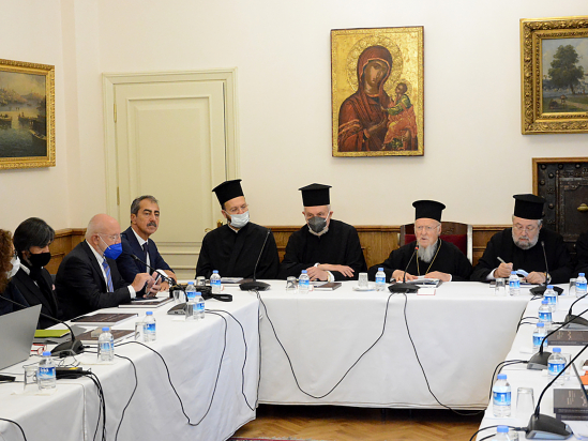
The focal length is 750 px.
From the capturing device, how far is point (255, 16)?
6.45m

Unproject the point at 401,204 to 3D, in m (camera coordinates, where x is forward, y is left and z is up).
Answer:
(6.30, -0.90, 0.13)

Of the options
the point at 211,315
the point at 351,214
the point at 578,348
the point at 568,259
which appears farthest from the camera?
the point at 351,214

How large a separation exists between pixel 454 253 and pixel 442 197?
2.85 feet

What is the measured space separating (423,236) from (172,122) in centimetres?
262

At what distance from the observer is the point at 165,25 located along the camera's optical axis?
661 cm

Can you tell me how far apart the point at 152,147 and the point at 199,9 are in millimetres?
1273

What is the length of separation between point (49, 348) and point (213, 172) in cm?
362

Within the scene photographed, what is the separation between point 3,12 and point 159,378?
148 inches

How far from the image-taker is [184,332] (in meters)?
3.48

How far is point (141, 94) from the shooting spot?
6.69m

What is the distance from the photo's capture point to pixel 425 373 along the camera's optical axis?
4.31 m

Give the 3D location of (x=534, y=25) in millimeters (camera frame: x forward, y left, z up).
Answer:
(5928, -1907, 1547)

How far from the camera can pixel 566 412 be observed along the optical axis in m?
2.12

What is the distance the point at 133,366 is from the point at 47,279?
4.27 feet

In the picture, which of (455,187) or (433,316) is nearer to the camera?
(433,316)

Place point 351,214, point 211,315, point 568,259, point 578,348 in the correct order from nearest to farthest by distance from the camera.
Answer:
point 578,348 → point 211,315 → point 568,259 → point 351,214

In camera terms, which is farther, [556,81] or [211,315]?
[556,81]

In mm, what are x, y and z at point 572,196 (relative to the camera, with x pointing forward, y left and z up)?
(6027, -2244, 194)

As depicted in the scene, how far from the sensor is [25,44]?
236 inches

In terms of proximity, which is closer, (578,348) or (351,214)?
(578,348)

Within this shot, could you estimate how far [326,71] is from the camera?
20.9ft

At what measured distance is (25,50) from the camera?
600 centimetres
